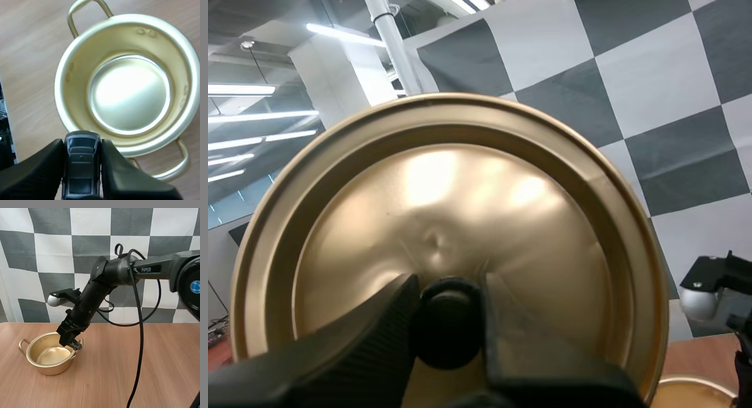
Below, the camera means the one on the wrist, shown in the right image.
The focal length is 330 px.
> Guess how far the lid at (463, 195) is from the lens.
Maybe 14.8 cm.
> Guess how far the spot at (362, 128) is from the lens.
Maybe 14.6 cm.
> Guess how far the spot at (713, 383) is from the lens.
Maybe 43.8 cm.
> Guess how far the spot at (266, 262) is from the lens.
Maybe 13.9 cm.
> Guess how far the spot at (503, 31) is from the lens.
Maybe 61.0 cm.
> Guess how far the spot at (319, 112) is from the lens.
Maybe 450.4 cm.
